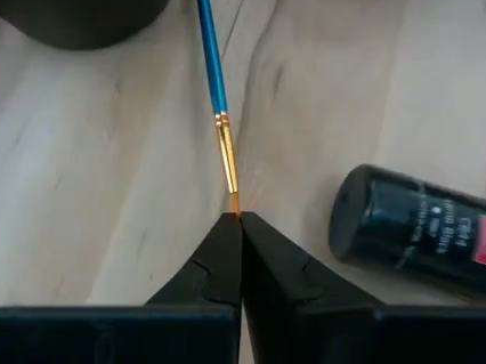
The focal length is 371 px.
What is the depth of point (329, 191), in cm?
14.0
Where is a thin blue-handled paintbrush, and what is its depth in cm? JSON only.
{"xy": [207, 38], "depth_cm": 14.6}
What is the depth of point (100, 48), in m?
0.15
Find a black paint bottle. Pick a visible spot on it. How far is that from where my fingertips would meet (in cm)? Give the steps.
Where the fingertips would meet: pixel (239, 227), depth: about 11.0 cm
Black paint bottle: pixel (447, 239), depth: about 10.5 cm
Forward = object depth - fingertip depth = 10.5 - 11.0 = -0.5 cm
Right of the fingertips: about 5.9 cm
Down from the fingertips: about 0.3 cm
Distance = sqrt(forward^2 + right^2 + down^2) = sqrt((-0.5)^2 + 5.9^2 + 0.3^2) = 5.9 cm
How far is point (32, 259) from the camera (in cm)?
13.6
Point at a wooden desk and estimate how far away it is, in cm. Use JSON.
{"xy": [42, 182], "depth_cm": 14.2}
